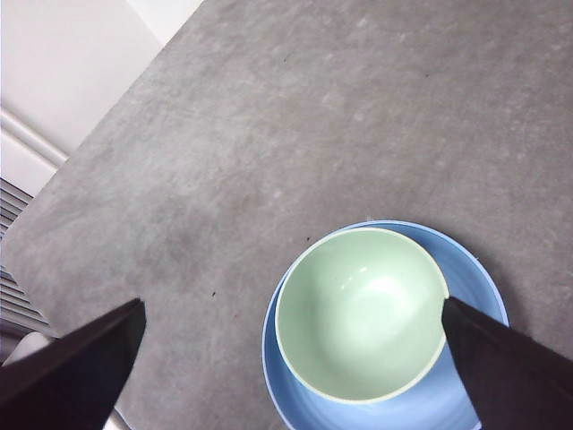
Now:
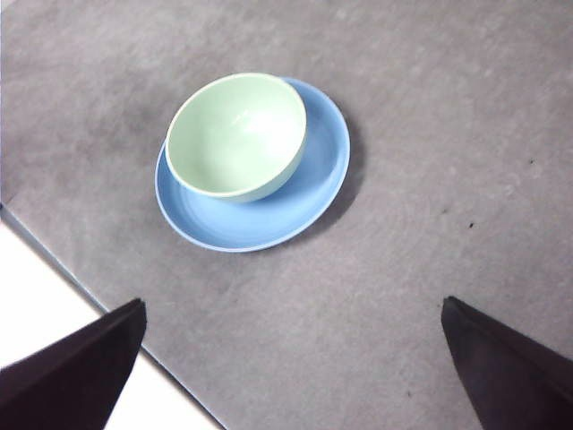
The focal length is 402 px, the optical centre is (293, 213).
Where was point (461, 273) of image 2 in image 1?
hidden
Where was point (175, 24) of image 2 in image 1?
[209, 149]
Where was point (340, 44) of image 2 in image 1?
[361, 146]
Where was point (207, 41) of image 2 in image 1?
[237, 161]
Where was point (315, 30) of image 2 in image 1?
[335, 135]
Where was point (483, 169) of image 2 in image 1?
[535, 269]
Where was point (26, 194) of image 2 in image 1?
hidden
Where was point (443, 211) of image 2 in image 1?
hidden
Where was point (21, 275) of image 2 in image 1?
hidden
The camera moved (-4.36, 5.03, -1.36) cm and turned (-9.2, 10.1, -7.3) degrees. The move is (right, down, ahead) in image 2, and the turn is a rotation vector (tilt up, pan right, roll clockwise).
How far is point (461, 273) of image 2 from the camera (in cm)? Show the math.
Same point in image 1: hidden, so can't triangulate
Depth by eye ≈ 33.5 cm
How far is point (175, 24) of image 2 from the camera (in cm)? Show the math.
Same point in image 1: (209, 149)
Lens distortion: small
With the camera's turn undone = (209, 149) rotated by (9.2, -10.1, 7.3) degrees = (140, 59)
Parallax in x = 140 - 175 = -35 px
Pixels from centre = 140 - 293 = -153 px
Depth = (focal length * move right - pixels from centre * move ahead) / parallax = (402 * (-4.36) - (-153) * (-1.36)) / (-35) = (-1752.72 - 208.08) / (-35) = -1960.8 / (-35) = 56.0 cm
